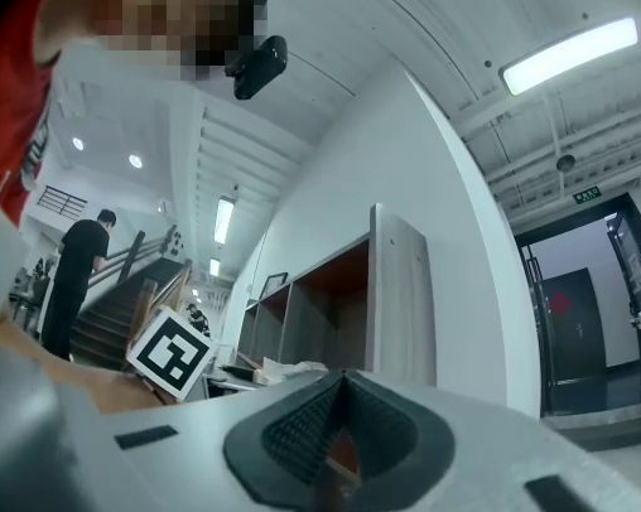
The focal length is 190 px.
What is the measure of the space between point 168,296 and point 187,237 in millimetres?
1222

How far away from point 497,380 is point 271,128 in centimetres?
193.5

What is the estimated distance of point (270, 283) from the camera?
3.272 feet

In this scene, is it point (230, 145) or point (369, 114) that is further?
point (230, 145)

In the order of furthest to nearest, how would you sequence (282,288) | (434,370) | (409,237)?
1. (282,288)
2. (409,237)
3. (434,370)

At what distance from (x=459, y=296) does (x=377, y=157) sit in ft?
1.749

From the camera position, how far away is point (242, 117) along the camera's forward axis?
4.753ft

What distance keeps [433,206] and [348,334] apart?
31.9 centimetres

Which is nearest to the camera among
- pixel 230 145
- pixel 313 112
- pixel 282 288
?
pixel 282 288

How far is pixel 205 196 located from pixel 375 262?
316.6 cm

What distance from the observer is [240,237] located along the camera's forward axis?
11.533 feet

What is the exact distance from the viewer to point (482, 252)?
0.213 meters

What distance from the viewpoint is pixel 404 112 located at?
543 mm

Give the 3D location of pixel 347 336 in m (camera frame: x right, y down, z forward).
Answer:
(0.058, 0.177, 0.394)

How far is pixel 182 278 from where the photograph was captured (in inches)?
152.41

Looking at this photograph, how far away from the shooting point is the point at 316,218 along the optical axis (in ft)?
2.907

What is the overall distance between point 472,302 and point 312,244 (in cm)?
66.0

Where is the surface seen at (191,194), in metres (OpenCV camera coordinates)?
(-1.827, -0.888, 2.445)

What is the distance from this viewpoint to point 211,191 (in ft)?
8.358

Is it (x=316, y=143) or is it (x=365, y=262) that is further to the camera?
(x=316, y=143)

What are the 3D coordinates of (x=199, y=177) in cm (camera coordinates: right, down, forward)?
(-162.3, -107.7, 232.8)

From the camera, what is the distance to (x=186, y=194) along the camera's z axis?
2.362 meters

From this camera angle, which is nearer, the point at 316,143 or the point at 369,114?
the point at 369,114
